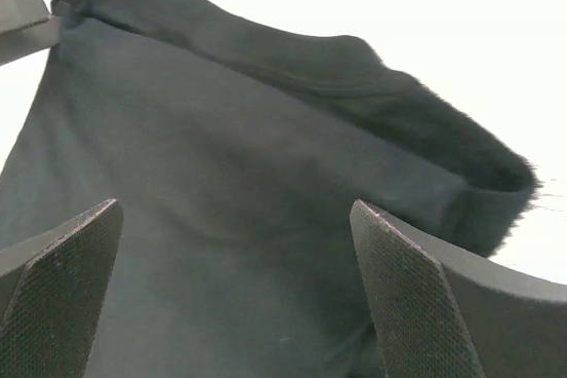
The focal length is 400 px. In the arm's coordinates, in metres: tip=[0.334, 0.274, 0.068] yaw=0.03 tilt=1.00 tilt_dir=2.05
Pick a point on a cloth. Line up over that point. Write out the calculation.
Cloth: pixel (249, 203)
Where the gripper would land: (284, 198)
Gap right in the image: about -0.018 m
Gap up in the image: about -0.003 m
Image right, in the arm's axes = (cos(yaw), sin(yaw)) = (cos(0.03), sin(0.03)) = (1.000, 0.030)
Image up, in the arm's axes = (-sin(yaw), cos(yaw)) = (-0.030, 1.000)
Move = gap right * image right + gap up * image up = -0.018 * (1.000, 0.030) + (-0.003) * (-0.030, 1.000) = (-0.018, -0.004) m
Target = tip + move = (0.334, 0.274) + (-0.018, -0.004) = (0.316, 0.270) m
Distance to move = sqrt((-0.018)^2 + (-0.004)^2) = 0.018 m
Lined up to begin with (within 0.02 m)? 0.018 < 0.02, so yes
